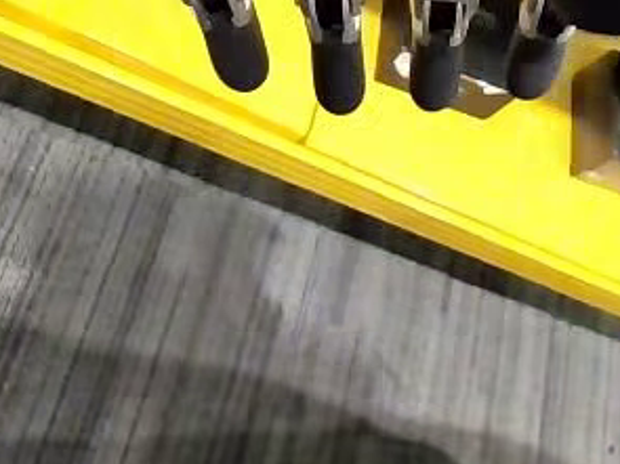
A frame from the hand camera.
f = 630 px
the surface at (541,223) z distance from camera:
47.2 cm
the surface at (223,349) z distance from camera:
60.2 cm
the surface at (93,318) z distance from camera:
58.0 cm
